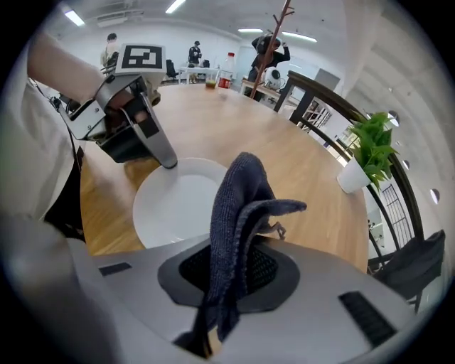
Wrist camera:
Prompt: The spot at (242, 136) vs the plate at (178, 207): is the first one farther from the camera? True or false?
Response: true

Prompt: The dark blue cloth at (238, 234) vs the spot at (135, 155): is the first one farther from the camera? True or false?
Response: false

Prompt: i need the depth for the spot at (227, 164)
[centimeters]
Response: Roughly 20.0 cm.

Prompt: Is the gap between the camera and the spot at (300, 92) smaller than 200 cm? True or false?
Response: false

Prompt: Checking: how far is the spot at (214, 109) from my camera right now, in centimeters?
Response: I'd estimate 34.3 cm.

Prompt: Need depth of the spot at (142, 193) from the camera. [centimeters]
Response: 12.4 cm.

